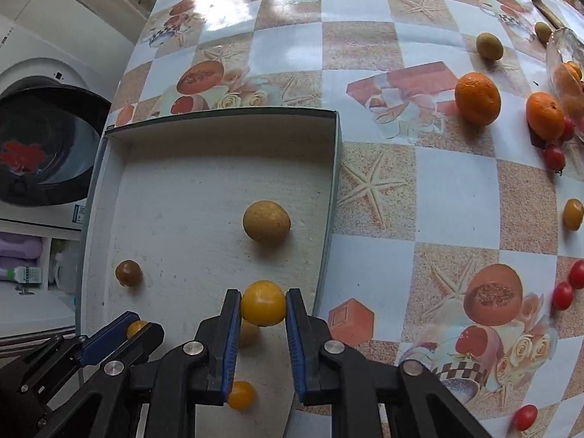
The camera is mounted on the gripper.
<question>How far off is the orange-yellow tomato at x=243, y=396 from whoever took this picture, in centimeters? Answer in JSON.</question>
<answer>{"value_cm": 15.1}</answer>
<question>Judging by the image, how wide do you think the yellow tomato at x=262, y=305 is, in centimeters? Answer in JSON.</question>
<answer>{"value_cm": 1.9}</answer>
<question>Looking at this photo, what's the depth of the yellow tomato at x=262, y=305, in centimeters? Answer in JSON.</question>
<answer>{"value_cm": 10.5}</answer>
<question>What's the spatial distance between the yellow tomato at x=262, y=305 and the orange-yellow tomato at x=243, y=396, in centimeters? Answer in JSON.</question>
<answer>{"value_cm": 9.3}</answer>
